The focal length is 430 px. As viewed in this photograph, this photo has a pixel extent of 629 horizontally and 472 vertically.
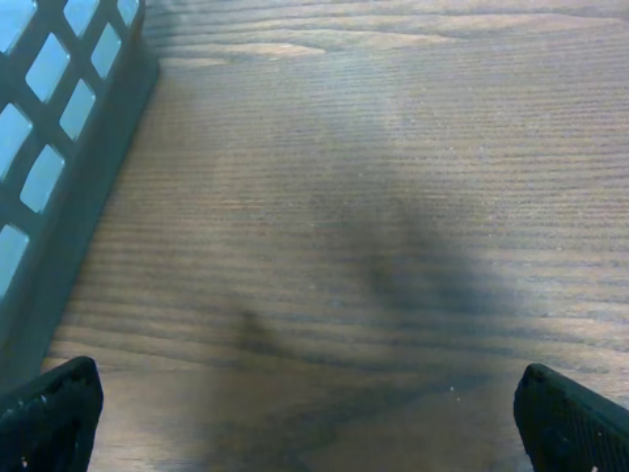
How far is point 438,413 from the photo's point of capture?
15.5 centimetres

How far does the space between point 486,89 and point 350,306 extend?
13.4cm

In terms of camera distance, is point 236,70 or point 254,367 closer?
point 254,367

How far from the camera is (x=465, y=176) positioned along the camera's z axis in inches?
7.80

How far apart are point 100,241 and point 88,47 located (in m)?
0.090

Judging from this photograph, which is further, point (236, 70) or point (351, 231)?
point (236, 70)

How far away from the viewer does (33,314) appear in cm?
17.3

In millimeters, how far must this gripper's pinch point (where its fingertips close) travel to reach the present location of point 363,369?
75

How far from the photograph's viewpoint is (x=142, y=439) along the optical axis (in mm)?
164

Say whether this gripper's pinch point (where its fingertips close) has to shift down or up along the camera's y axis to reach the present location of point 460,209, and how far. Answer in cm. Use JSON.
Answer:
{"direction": "up", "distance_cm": 4.6}

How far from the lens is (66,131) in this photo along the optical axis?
6.84 inches

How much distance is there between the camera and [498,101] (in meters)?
0.215

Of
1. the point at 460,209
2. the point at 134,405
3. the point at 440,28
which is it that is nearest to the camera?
the point at 134,405

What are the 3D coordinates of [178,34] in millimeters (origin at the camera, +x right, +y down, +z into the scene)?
(-89, -132, 276)

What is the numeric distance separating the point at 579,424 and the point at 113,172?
22.2 centimetres

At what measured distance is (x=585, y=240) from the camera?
177 mm

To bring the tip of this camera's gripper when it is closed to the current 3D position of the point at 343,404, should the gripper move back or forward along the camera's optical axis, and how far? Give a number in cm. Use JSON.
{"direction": "forward", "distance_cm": 6.5}

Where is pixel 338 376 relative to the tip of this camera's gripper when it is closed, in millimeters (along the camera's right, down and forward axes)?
(12, 21, 70)

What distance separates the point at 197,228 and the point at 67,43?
0.306ft

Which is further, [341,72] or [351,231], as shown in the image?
[341,72]

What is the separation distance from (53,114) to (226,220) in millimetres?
83

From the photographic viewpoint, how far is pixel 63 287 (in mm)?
192

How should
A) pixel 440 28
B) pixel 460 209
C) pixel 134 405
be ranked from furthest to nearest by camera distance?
pixel 440 28 → pixel 460 209 → pixel 134 405

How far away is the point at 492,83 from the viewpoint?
0.726ft

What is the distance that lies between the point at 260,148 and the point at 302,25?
0.316 ft

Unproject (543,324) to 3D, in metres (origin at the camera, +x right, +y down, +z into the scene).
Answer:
(0.088, 0.034, 0.164)

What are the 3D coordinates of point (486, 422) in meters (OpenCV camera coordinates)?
(0.061, 0.066, 0.151)
